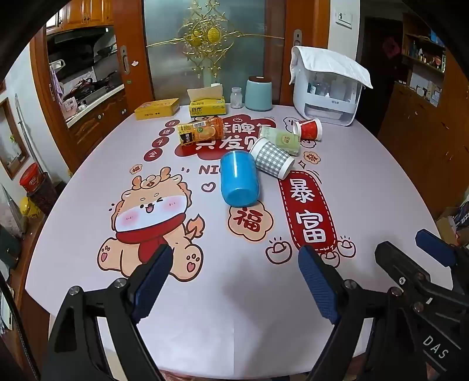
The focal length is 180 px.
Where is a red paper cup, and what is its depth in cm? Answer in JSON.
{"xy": [310, 130], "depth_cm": 47.5}
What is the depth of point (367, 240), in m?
0.282
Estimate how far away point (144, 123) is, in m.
0.620
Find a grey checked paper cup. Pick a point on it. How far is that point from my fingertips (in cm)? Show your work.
Where the fingertips would meet: at (233, 245), depth ≈ 13.1 cm
Grey checked paper cup: at (272, 160), depth ≈ 36.0 cm
Ahead = object depth − fingertip depth = 36.0 − 13.1 = 22.9 cm
Right of the fingertips ≈ 8.1 cm
Down from the fingertips ≈ -11.3 cm
Distance = √(ahead² + right² + down²) = √(22.9² + 8.1² + (-11.3)²) = 26.8 cm
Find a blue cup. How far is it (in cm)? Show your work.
Location: (240, 183)
Opposite edges: (221, 179), (257, 178)
Span in the image = √((257 − 221)² + (179 − 178)²) = 36 px
Real span ≈ 6.6 cm
Distance = focal length × real span ÷ span in the image = 180 × 6.6 ÷ 36 = 33.0 cm
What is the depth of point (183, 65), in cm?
62.5
